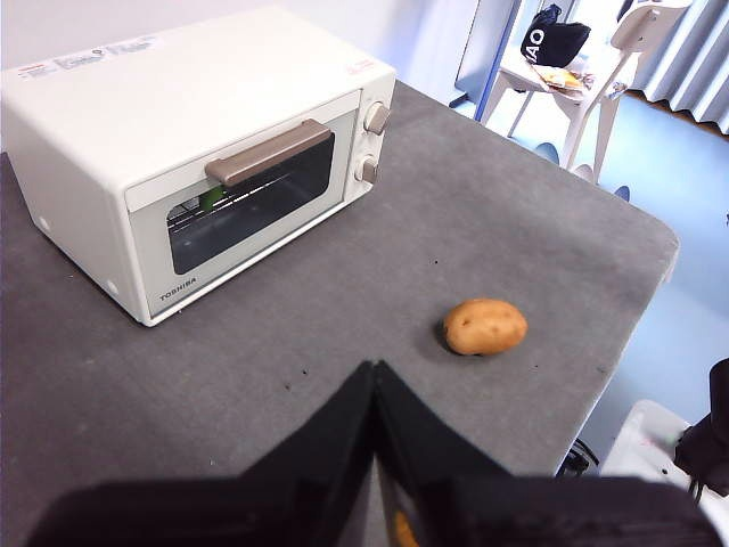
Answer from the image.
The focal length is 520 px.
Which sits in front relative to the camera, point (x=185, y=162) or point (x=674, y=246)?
point (x=185, y=162)
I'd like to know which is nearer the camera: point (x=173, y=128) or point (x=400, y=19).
Point (x=173, y=128), by the look of it.
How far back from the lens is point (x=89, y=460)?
About 44.8 cm from the camera.
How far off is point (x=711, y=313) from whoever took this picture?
Roughly 186.3 cm from the viewpoint.
